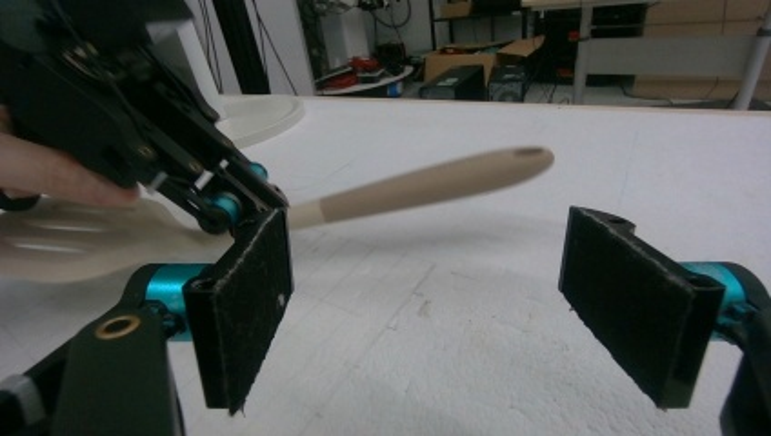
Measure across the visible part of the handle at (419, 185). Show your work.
Actual span ≈ 1.6 cm
Edges: (416, 171), (424, 203)
Apparent span = √((424 - 416)² + (203 - 171)²) = 33 px
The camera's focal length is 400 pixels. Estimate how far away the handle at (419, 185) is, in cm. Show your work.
Depth = focal length × actual span / apparent span = 400 × 1.6 / 33 = 19.4 cm
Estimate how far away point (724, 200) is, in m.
0.22
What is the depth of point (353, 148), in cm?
36.7
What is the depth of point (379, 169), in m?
0.32
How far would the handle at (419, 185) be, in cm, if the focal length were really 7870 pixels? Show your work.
Depth = focal length × actual span / apparent span = 7870 × 1.6 / 33 = 381.6 cm
